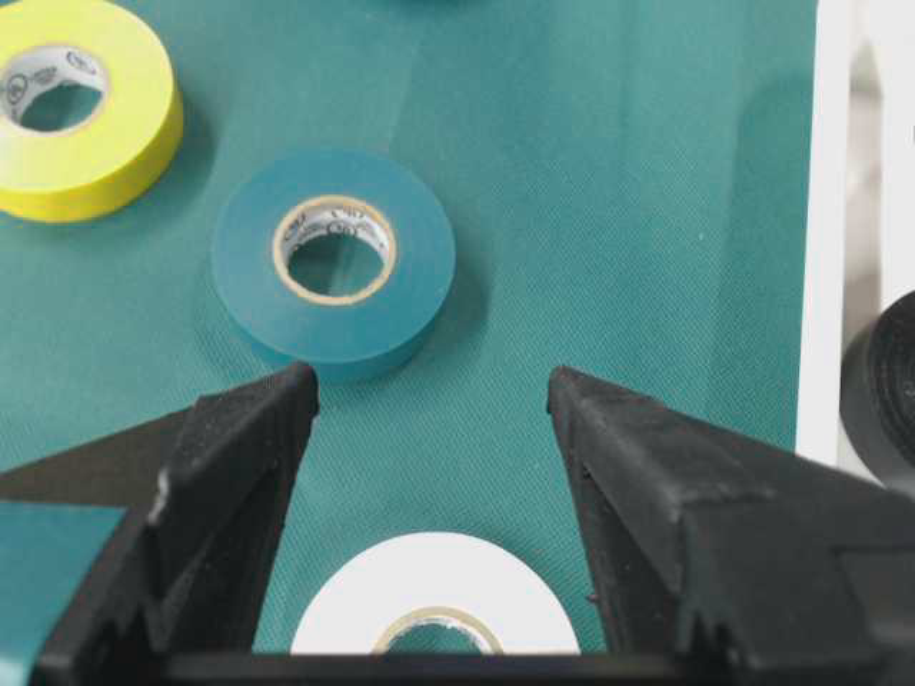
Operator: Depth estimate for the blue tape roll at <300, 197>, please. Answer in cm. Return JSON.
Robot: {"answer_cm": 28.0}
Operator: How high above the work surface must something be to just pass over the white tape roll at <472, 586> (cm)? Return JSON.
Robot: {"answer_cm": 1.9}
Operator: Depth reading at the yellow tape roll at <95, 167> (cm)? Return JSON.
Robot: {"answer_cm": 27.8}
